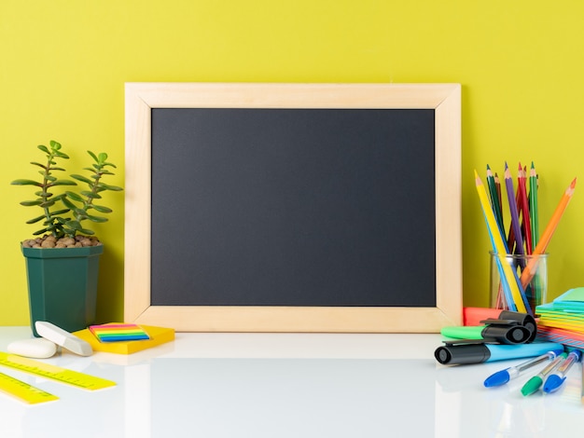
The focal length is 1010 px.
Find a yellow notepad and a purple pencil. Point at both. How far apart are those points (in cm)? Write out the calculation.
Yellow notepad: pixel (129, 345), depth ≈ 102.3 cm
Purple pencil: pixel (513, 212), depth ≈ 110.4 cm
Difference in the image plane ≈ 43.1 cm
Depth difference = 110.4 - 102.3 = 8.1 cm
Total distance = √(difference in the image plane² + depth difference²) = √(43.1² + 8.1²) = 43.9 cm
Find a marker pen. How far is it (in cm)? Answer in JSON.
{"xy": [491, 352], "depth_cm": 99.2}
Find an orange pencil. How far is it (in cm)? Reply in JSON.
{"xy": [548, 234], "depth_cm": 109.9}
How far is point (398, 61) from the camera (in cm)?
118.7
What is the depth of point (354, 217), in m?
1.156
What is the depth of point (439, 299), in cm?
114.6
